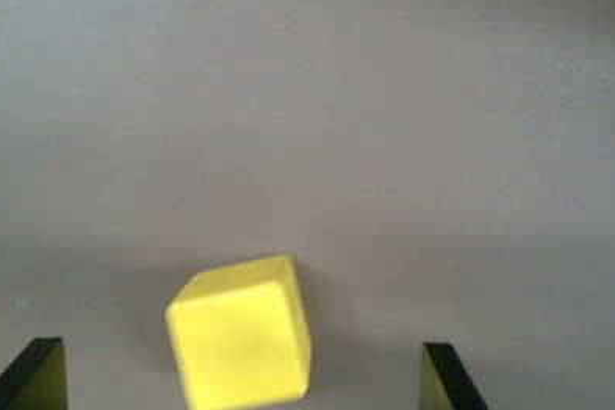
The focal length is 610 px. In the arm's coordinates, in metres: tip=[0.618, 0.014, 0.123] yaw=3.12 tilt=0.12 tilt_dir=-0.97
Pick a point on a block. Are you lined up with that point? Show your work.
Block: at (238, 329)
Going straight down, the gripper lands at: (276, 276)
Error right in the picture ≈ -0.016 m
Error up in the picture ≈ -0.020 m
Picture right, in the arm's axes = (cos(yaw), sin(yaw)) = (cos(3.12), sin(3.12)) = (-1.000, 0.022)
Picture up, in the arm's axes = (-sin(yaw), cos(yaw)) = (-0.022, -1.000)
Move = error right × picture right + error up × picture up = -0.016 × (-1.000, 0.022) + (-0.020) × (-0.022, -1.000) = (0.016, 0.020) m
Goal = tip + move = (0.618, 0.014) + (0.016, 0.020) = (0.634, 0.034) m
Length of the move = √(0.016² + 0.020²) = 0.026 m
Lined up (within 0.02 m)? 0.026 ≥ 0.02, so no
